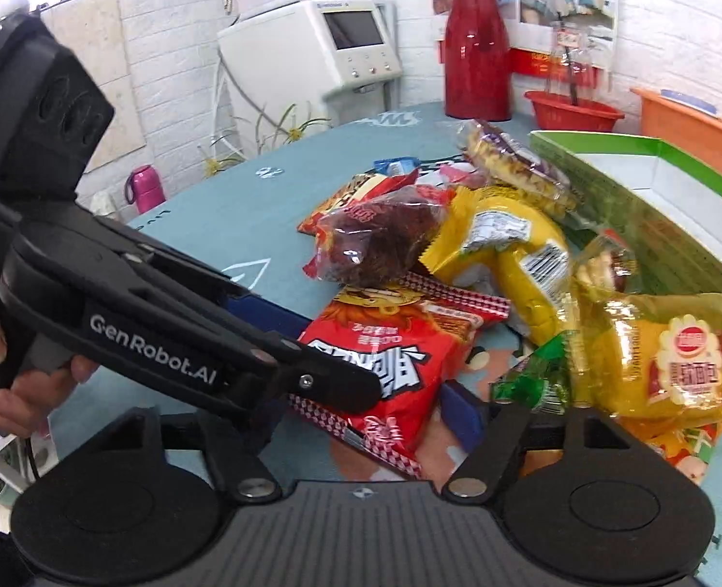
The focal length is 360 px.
Query: Depth order question: does pixel [484, 15] come after pixel [571, 268] going away from the camera? (Y/N)
Result: Y.
Query: please estimate depth for pixel [612, 35]
Result: Approx. 39.0 cm.
Query: Is the distance from the camera to pixel [644, 277] greater than the distance to pixel [303, 233]? (Y/N)
Result: N.
Query: Could you work out the distance between pixel [303, 233] and pixel [533, 253]?
Result: Approx. 19.3 cm.
Query: Calculate the distance from pixel [571, 268] to pixel [612, 35].
Result: Approx. 59.7 cm.
